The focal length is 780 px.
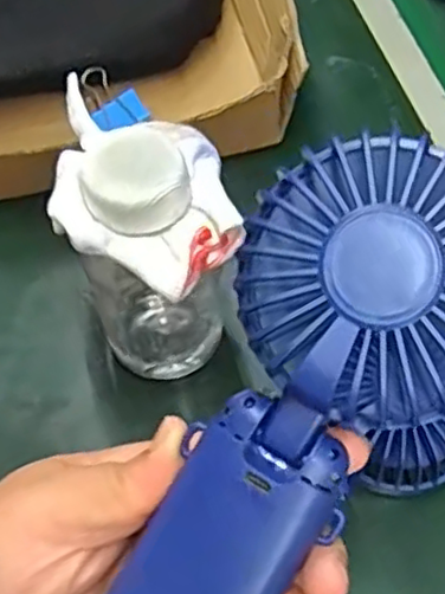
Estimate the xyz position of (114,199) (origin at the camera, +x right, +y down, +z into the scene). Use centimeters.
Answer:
(-4.2, -3.8, 30.9)

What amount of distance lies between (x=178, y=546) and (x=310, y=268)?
0.284 feet

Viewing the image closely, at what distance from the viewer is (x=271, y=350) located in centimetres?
21.6

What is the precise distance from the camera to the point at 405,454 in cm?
36.3

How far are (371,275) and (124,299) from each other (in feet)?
0.818

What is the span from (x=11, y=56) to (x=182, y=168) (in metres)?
0.224

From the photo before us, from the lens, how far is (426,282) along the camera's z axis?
205 millimetres

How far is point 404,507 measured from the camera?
1.231ft

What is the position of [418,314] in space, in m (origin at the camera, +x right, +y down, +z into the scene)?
(0.053, 0.005, 0.204)

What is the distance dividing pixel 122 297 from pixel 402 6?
0.560 metres

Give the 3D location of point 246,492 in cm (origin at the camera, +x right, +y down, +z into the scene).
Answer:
(0.7, 5.5, 21.7)

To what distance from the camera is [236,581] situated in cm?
21.7

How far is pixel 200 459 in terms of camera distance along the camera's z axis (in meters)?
0.224

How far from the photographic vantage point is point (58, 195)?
1.086 ft

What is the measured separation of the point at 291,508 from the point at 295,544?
0.038ft

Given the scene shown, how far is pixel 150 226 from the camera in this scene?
12.67 inches

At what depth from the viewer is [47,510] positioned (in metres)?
0.234
